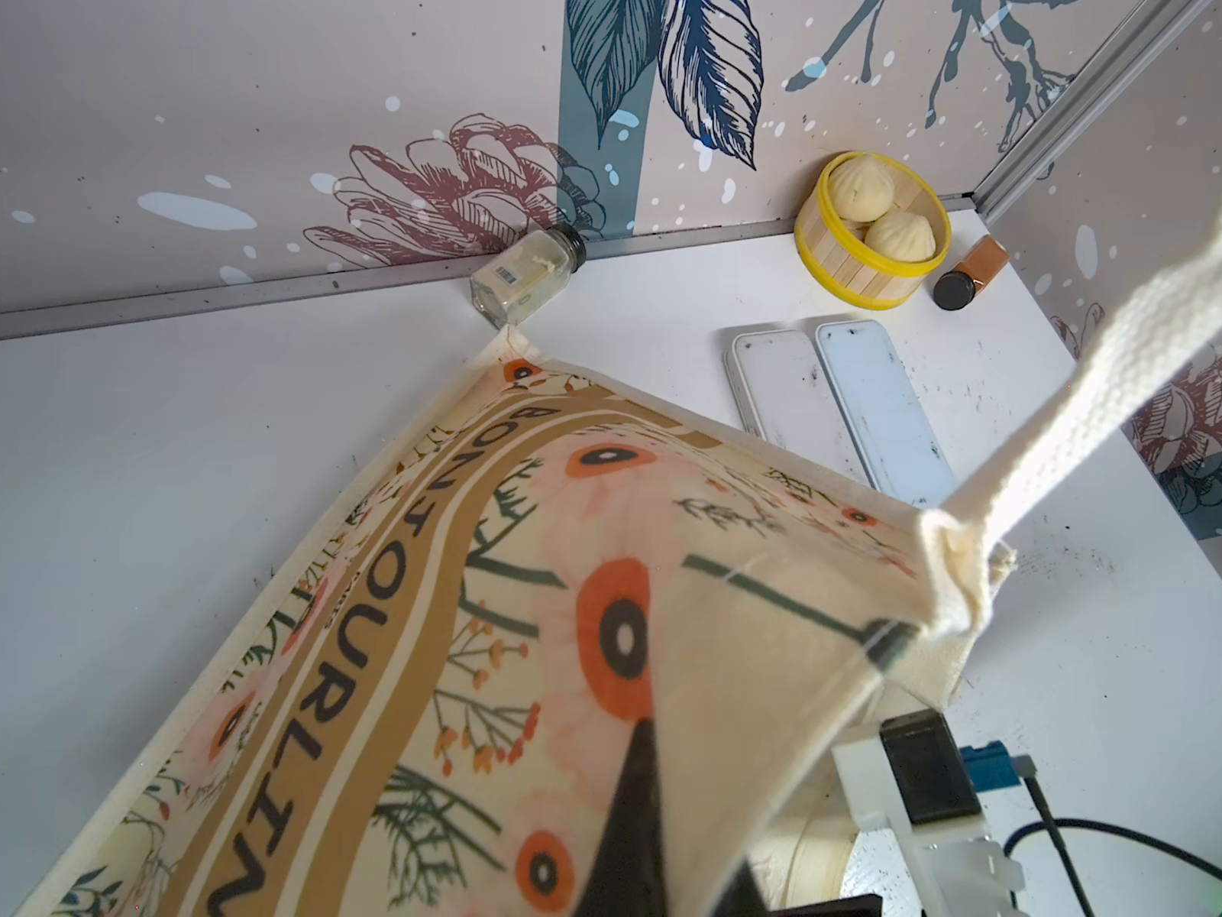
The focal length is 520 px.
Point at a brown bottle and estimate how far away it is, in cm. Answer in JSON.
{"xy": [960, 284], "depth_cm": 60.7}
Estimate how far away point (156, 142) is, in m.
0.342
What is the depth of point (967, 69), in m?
0.566
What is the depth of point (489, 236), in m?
0.508
